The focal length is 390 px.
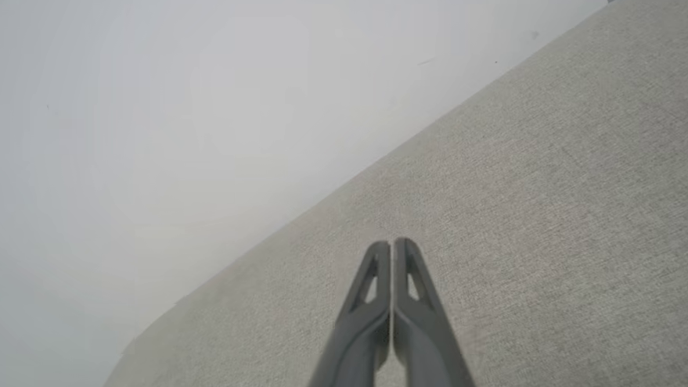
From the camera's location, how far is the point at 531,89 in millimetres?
327

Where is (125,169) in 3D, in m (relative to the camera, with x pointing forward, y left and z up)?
(0.582, 0.311, 0.035)

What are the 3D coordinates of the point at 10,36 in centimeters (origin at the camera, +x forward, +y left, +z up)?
(50.0, 41.3, 19.6)

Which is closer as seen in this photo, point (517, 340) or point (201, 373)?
point (517, 340)

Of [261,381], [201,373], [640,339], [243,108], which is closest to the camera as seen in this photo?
[640,339]

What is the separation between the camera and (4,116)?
1.788 feet

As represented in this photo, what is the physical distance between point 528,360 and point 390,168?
0.253 m

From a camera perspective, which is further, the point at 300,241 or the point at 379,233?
the point at 300,241

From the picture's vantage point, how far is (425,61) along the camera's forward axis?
0.541 meters

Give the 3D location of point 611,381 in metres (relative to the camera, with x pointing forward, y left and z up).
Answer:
(0.153, -0.114, -0.081)

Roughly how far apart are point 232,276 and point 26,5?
416mm

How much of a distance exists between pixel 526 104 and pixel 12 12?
0.603m

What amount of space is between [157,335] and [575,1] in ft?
2.577

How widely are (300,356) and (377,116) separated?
14.53 inches

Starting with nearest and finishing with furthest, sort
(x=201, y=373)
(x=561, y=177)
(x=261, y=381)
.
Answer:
1. (x=561, y=177)
2. (x=261, y=381)
3. (x=201, y=373)

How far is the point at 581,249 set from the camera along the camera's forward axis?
0.639 ft

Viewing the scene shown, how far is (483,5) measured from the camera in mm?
513

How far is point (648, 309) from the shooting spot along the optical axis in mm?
157

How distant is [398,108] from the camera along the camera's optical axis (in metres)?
0.566

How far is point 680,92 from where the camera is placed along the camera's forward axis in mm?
211

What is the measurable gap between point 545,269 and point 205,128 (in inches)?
19.07

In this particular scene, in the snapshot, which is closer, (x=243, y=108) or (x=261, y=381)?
(x=261, y=381)

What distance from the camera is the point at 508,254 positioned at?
225mm
